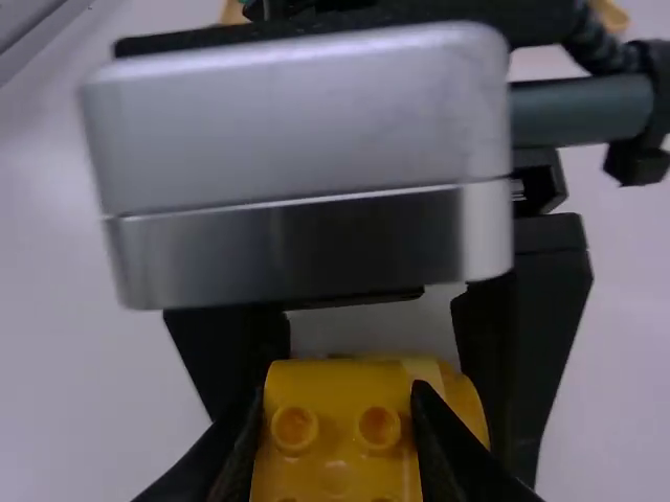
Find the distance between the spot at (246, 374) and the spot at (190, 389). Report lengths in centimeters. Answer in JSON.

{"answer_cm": 6.9}

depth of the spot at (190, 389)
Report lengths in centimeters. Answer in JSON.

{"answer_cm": 15.4}

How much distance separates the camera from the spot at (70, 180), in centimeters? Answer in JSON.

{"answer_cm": 23.9}

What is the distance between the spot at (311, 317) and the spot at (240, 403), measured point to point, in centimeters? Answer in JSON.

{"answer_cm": 9.5}

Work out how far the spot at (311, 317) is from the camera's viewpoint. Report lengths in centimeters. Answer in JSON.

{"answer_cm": 17.6}

